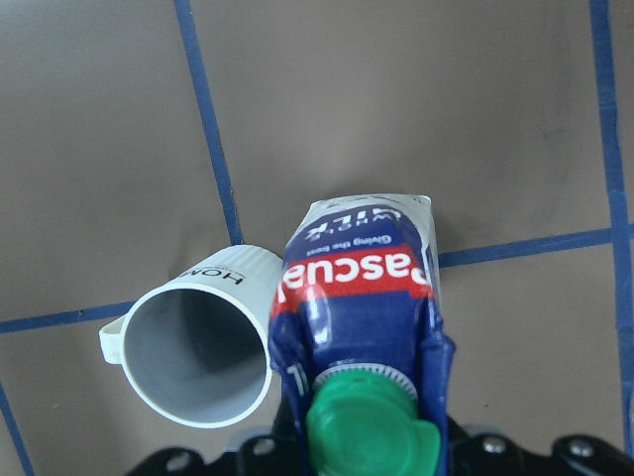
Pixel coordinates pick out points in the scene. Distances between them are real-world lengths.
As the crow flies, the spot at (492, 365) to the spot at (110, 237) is 11.3 in.
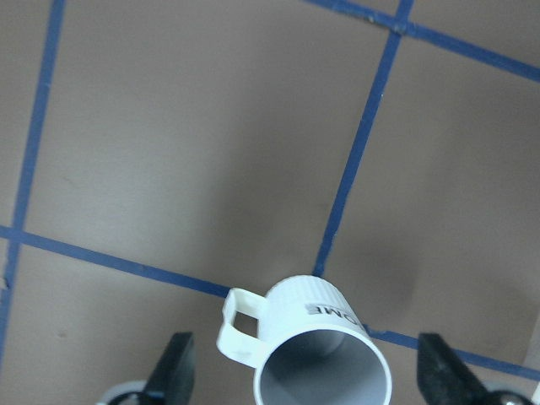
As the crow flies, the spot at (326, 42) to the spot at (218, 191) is 5.5 in.
